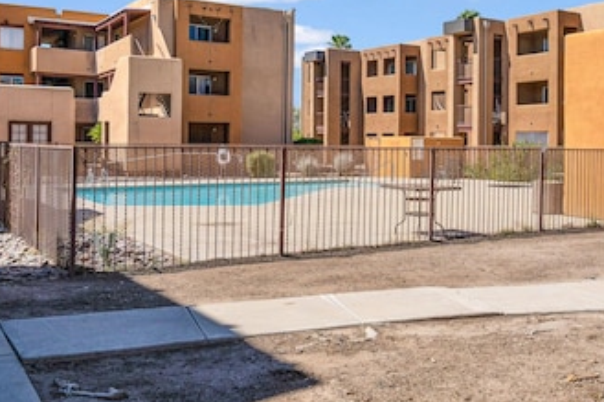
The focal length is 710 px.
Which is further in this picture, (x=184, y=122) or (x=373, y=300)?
(x=184, y=122)

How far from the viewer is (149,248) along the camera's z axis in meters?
13.4

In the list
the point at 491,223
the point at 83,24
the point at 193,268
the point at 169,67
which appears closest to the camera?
the point at 193,268

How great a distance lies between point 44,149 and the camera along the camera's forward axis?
11.6 meters

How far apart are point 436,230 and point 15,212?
28.7 feet

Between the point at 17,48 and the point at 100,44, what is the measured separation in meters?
5.16

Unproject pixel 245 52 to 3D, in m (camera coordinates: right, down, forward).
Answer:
(-3.47, -9.21, 43.90)

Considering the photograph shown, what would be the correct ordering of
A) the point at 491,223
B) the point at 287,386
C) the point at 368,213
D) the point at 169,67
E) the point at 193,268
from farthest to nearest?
the point at 169,67 → the point at 368,213 → the point at 491,223 → the point at 193,268 → the point at 287,386

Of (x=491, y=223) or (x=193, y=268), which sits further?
(x=491, y=223)

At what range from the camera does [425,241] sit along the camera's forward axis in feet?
46.5

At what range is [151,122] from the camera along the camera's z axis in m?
38.3

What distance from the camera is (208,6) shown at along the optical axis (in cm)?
4222

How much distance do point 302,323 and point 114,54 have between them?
3717cm

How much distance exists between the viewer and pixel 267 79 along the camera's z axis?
1764 inches

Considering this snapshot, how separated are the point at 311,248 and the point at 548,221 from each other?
6.89 m

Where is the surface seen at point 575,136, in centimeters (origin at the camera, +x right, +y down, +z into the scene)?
(752, -174, 1870)

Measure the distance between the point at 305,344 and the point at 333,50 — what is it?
193ft

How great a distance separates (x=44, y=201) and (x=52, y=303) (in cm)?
362

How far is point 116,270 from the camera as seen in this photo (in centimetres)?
1127

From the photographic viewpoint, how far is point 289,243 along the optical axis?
14833mm

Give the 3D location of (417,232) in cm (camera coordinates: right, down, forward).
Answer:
(251, 67, 1527)

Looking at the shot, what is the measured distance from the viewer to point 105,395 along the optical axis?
5.89 m

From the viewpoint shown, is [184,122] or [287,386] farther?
[184,122]
